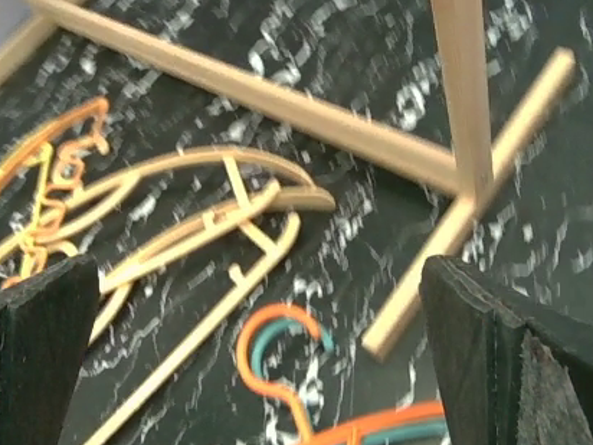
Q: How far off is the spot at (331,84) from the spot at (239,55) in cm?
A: The segment joining the spot at (239,55) and the spot at (331,84) has a length of 11.8cm.
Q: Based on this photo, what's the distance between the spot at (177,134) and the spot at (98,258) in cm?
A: Straight-line distance, the spot at (177,134) to the spot at (98,258): 14.0cm.
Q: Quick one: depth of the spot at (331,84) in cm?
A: The image puts the spot at (331,84) at a depth of 52.1cm.
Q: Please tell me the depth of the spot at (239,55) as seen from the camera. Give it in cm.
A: The spot at (239,55) appears at a camera distance of 58.0cm.
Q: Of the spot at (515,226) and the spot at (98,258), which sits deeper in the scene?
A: Between the spot at (515,226) and the spot at (98,258), the greater distance from the camera belongs to the spot at (98,258).
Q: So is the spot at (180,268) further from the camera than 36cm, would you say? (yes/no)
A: Yes.
